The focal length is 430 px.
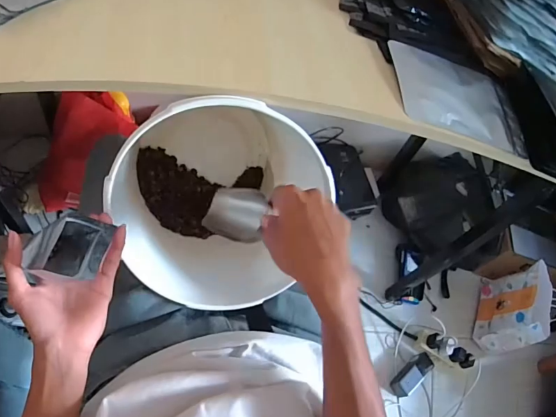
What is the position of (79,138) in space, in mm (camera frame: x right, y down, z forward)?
(-460, -180, 941)

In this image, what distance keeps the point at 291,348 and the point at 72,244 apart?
270mm

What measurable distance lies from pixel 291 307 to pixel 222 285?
88 millimetres

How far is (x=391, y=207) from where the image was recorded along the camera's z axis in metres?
1.279

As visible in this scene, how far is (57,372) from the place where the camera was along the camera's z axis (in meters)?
0.313

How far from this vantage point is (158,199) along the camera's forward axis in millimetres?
602

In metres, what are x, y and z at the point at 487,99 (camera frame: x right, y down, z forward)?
(0.286, -0.152, 0.508)

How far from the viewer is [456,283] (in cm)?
130.1

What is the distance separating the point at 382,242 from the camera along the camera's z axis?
126.2cm

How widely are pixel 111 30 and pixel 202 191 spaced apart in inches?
12.02

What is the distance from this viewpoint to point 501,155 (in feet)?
1.592

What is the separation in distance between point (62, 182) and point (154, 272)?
660 millimetres

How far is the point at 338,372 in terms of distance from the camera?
1.161 feet

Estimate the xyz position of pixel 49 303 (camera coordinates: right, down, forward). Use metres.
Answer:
(-0.200, 0.081, 0.333)

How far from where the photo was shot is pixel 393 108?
450 millimetres

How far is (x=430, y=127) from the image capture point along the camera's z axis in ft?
1.502

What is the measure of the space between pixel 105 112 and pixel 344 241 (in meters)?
0.758

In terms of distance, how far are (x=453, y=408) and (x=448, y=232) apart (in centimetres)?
50.6
